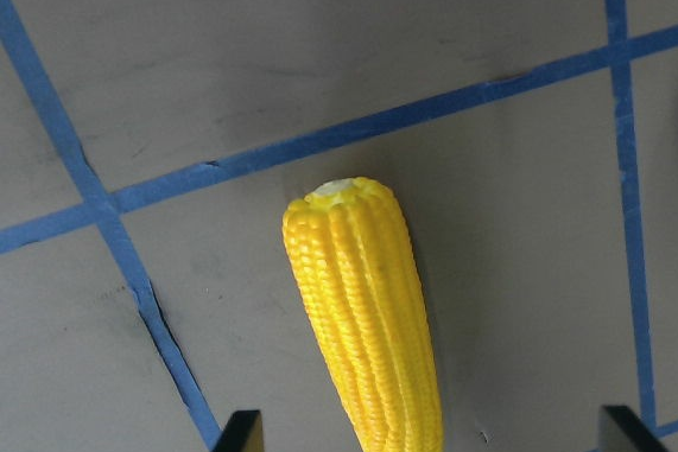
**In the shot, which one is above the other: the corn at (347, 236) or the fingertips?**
The corn at (347, 236)

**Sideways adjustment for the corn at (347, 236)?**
Left: 2.6 cm

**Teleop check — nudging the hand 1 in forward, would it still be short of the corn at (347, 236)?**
Yep

